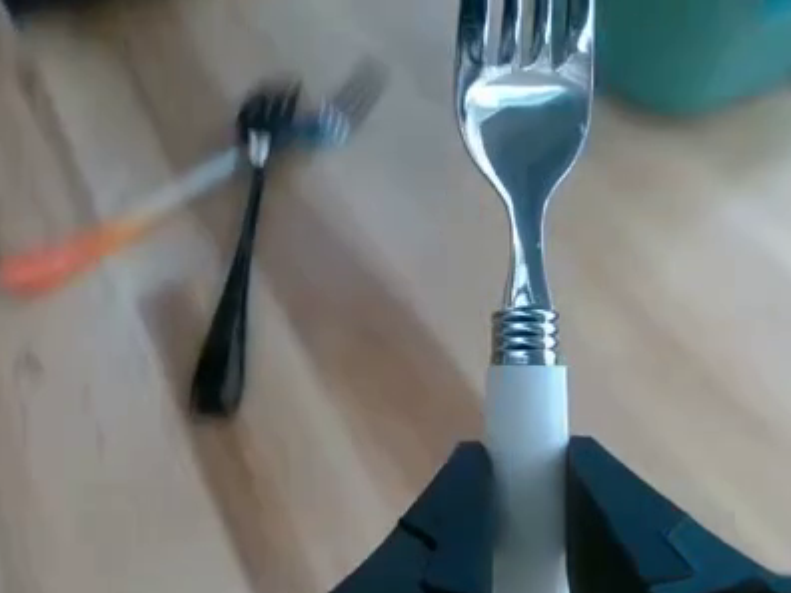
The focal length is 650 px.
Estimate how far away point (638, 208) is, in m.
0.264
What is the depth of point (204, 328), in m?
0.226
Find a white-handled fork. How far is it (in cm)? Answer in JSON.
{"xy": [524, 66], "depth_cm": 11.0}
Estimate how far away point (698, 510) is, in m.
0.195
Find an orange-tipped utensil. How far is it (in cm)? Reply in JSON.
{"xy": [36, 270], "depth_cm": 23.6}
